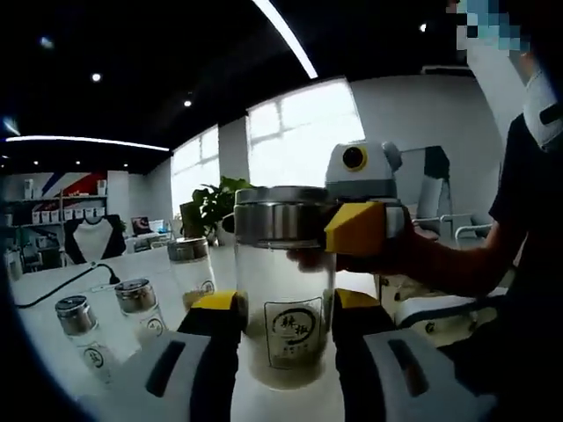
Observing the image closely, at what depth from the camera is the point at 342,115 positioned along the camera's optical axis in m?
2.178

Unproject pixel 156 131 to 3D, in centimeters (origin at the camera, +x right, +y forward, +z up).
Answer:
(-278.5, 292.8, 167.1)

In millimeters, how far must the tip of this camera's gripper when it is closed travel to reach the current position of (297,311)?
50

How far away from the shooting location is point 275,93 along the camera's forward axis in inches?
97.23

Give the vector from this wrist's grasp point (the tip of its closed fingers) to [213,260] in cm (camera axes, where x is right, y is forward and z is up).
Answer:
(-25.4, 46.3, -12.4)

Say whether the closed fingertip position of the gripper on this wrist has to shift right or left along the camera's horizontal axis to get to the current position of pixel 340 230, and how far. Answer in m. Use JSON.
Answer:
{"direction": "right", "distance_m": 0.021}

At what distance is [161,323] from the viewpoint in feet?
0.408

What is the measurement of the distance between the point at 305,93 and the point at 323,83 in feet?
1.018

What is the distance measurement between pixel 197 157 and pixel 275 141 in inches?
70.19

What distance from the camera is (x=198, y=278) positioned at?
186 mm

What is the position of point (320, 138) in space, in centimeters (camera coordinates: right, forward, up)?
(44.5, 232.8, 96.4)

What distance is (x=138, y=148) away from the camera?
330.4cm

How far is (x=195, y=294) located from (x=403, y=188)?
205.6 cm

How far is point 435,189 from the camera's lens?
1243mm

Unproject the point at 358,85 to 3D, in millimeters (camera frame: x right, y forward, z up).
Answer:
(981, 1995, 1721)

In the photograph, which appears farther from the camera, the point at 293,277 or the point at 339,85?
the point at 339,85

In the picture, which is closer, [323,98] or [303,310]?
[303,310]

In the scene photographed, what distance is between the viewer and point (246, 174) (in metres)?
2.757

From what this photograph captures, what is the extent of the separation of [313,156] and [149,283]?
7.971 feet

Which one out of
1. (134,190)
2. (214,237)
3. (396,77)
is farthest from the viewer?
(134,190)

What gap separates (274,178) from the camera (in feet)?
8.642

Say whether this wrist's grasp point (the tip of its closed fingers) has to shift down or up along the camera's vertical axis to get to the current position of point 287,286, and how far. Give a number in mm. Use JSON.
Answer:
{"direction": "up", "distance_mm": 18}

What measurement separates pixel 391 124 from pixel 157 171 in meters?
5.091

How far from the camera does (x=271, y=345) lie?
0.076 metres

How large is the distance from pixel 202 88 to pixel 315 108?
178.1 cm

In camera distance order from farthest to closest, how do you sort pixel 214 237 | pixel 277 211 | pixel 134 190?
pixel 134 190 → pixel 214 237 → pixel 277 211

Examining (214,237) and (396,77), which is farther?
(396,77)
